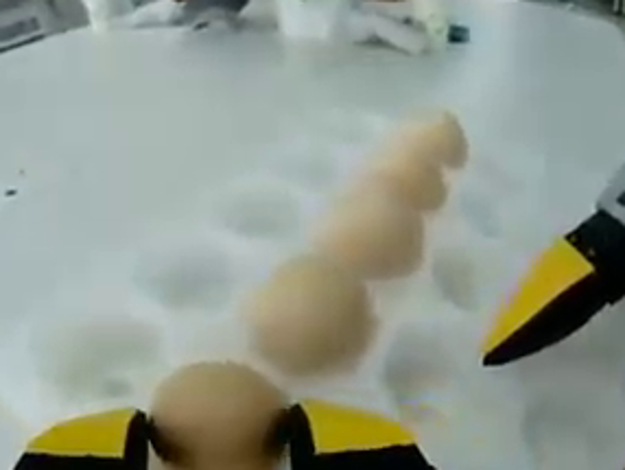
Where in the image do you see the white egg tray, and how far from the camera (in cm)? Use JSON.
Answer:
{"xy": [149, 280], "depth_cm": 17.5}

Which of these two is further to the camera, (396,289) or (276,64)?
(276,64)

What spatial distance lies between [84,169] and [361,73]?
32.7 cm

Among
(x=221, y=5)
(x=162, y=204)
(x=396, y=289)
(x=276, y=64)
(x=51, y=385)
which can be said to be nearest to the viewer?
(x=51, y=385)

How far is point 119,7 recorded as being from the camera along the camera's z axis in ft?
2.630

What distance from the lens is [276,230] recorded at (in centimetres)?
20.7

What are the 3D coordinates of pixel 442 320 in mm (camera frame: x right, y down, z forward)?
(49, 32, 167)

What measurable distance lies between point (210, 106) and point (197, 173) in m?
0.132

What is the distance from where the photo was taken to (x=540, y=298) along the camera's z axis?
0.455 feet

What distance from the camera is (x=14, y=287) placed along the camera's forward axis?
0.206 m

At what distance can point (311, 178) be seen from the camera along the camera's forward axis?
0.247 meters

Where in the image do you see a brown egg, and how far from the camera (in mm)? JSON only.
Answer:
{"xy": [217, 423], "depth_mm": 101}

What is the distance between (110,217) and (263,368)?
17.0 centimetres

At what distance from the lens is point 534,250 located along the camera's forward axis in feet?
0.662

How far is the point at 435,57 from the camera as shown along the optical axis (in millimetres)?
578

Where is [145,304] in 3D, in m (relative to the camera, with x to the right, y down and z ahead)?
(-0.061, 0.027, 0.165)

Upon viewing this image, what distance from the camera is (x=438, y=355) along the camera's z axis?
6.06 inches

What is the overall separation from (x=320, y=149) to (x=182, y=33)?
0.563 metres

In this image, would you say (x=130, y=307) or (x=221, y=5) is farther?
(x=221, y=5)
